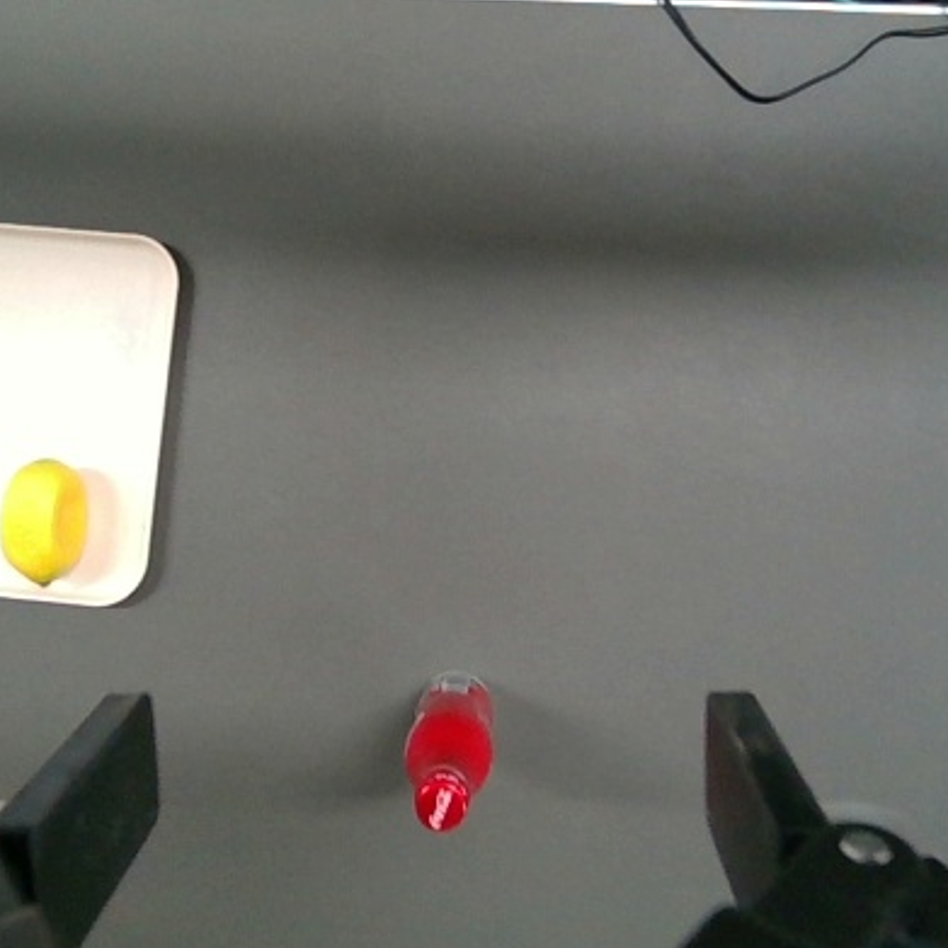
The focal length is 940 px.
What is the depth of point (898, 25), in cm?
70.6
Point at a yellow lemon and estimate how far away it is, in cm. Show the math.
Position in the image: (44, 510)
Endpoints: (43, 461), (43, 583)
Size in the image = 583 - 461 = 122 px
True size ≈ 8.2 cm
Depth = focal length · true size / size in the image = 940 · 8.2 / 122 = 63.2 cm
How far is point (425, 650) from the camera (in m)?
0.665
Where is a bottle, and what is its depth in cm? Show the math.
Position in the image: (449, 752)
Endpoints: (405, 749), (490, 753)
Size in the image = √((490 - 405)² + (753 - 749)²) = 85 px
True size ≈ 4.9 cm
Depth = focal length · true size / size in the image = 940 · 4.9 / 85 = 54.2 cm
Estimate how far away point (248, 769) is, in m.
0.658
